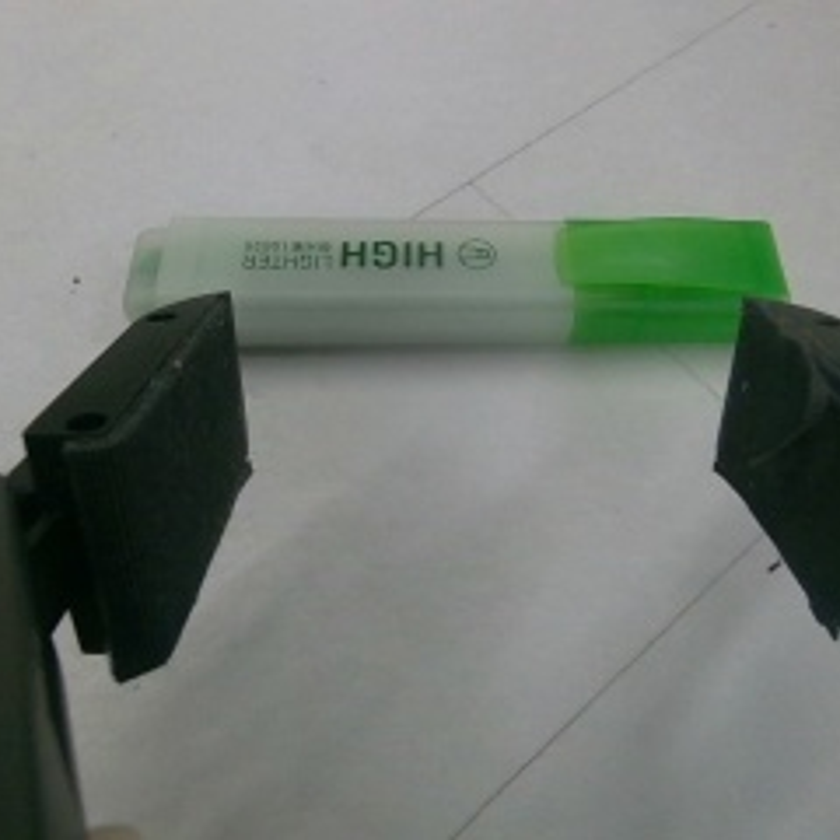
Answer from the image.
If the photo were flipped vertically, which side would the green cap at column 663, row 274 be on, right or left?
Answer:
Right.
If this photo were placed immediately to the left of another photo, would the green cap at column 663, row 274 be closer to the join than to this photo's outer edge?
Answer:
Yes.
